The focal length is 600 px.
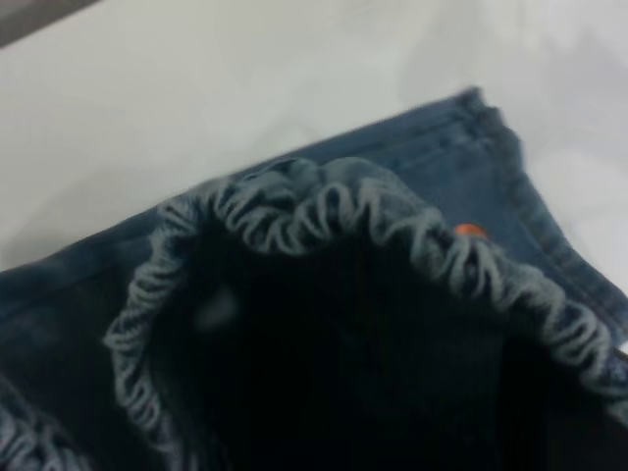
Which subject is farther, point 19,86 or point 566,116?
point 566,116

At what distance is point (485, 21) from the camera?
401mm

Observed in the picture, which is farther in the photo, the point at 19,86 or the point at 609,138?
the point at 609,138

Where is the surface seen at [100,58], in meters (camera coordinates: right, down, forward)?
(-0.112, -0.094, 0.308)

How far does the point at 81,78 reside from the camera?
0.998ft

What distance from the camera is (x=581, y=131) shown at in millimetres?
409

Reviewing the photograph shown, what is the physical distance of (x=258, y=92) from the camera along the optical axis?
33.7 centimetres

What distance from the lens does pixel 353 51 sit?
1.186 ft

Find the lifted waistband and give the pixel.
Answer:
(325, 211)

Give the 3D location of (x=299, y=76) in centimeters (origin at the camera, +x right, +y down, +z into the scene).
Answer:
(-1.2, -9.6, 34.6)

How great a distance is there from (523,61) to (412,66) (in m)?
0.084

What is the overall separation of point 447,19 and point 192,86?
0.574ft

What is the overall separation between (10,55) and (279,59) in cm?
13.7

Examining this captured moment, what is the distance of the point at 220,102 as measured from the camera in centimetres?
32.8

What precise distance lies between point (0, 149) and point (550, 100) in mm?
332

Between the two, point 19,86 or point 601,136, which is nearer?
point 19,86

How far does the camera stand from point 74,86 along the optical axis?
303mm

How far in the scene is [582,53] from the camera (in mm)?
424
